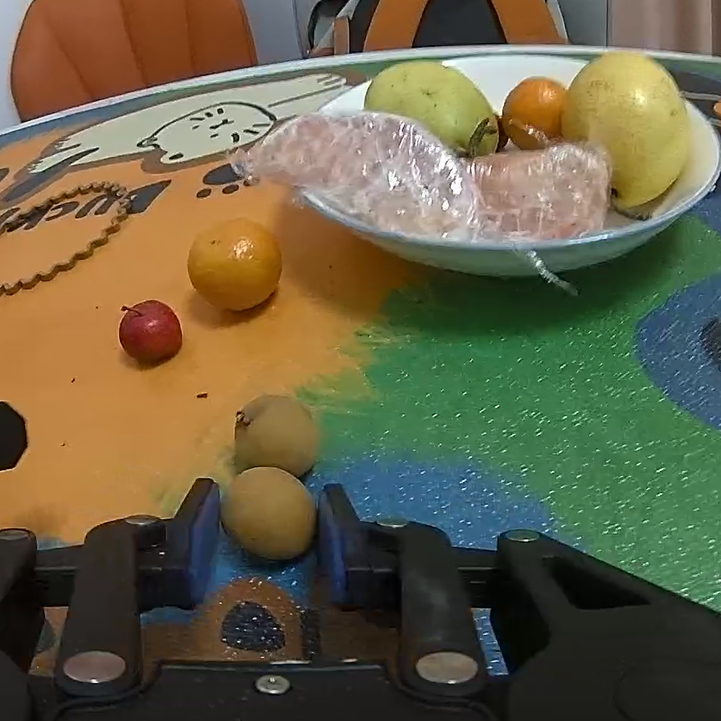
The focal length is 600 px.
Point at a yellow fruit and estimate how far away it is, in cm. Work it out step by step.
Pixel: (235, 260)
Edges: (187, 264), (280, 264)
Apparent span = 280 - 187 = 93 px
Real span: about 3.9 cm
Depth = focal length * real span / apparent span = 600 * 3.9 / 93 = 25.2 cm
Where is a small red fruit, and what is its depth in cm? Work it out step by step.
Pixel: (149, 333)
Edges: (140, 302), (158, 362)
Apparent span = sqrt((158 - 140)^2 + (362 - 302)^2) = 63 px
Real span: about 2.6 cm
Depth = focal length * real span / apparent span = 600 * 2.6 / 63 = 24.8 cm
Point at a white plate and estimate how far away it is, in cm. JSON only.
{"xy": [493, 75], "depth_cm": 30.7}
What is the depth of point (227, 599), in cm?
16.3
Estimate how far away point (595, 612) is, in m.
0.063
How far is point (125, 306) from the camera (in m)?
0.275
